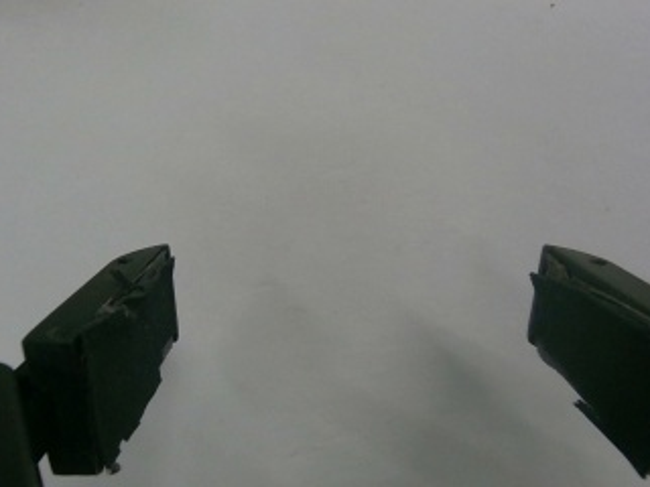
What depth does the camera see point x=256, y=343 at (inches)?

4.8

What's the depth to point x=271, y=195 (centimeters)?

14.6

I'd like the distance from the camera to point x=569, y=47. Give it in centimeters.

19.6

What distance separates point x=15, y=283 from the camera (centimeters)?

12.6

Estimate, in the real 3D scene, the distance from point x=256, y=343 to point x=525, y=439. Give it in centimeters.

7.5

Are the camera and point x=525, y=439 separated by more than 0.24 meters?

no

